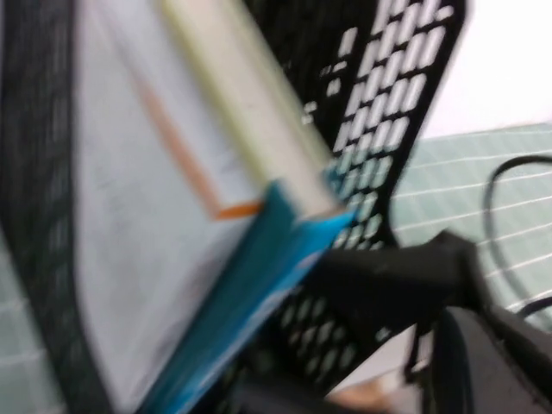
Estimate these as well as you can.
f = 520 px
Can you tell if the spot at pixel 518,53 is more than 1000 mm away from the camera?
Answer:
No
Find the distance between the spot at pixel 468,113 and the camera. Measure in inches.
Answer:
25.8 in
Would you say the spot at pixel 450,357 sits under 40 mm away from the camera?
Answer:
No
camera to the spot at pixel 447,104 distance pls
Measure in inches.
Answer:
23.9 in
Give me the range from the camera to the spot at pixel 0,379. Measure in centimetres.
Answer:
36.3 cm
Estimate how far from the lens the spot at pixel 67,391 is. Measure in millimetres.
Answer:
349 mm
